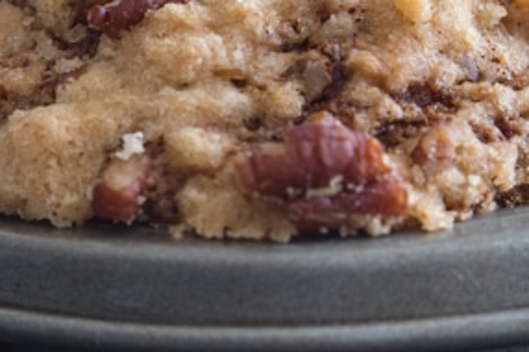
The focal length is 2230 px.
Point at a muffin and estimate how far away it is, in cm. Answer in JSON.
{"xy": [274, 36], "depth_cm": 20.5}
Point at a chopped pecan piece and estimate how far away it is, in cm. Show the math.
Location: (326, 176)
Endpoints: (245, 158), (405, 195)
Apparent span = sqrt((405 - 245)**2 + (195 - 158)**2) = 164 px
Physical span ~ 1.4 cm
Distance from the camera = focal length * physical span / apparent span = 2230 * 1.4 / 164 = 19.0 cm
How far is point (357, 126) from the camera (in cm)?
19.8
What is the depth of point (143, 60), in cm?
20.4
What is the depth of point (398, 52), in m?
0.203
